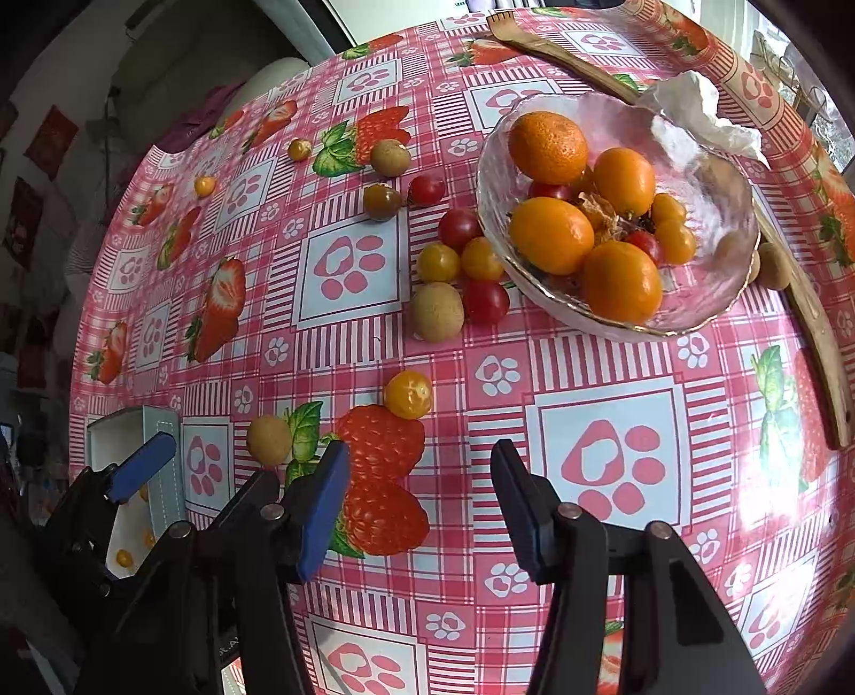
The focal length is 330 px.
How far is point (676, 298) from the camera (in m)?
0.12
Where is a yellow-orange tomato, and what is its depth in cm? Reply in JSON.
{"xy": [624, 179], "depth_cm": 10.9}
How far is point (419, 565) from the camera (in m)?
0.13
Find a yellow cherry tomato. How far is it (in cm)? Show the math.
Position in the image: (407, 394)
Endpoints: (383, 394), (432, 394)
Span in the image = 432 - 383 = 49 px
True span ≈ 2.1 cm
Distance from the camera = focal length * true span / span in the image = 330 * 2.1 / 49 = 14.1 cm
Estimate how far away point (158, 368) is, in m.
0.24
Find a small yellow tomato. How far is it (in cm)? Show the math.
Position in the image: (437, 264)
Endpoints: (416, 262), (459, 262)
Span in the image = 459 - 416 = 43 px
True span ≈ 2.0 cm
Distance from the camera = focal length * true span / span in the image = 330 * 2.0 / 43 = 15.3 cm
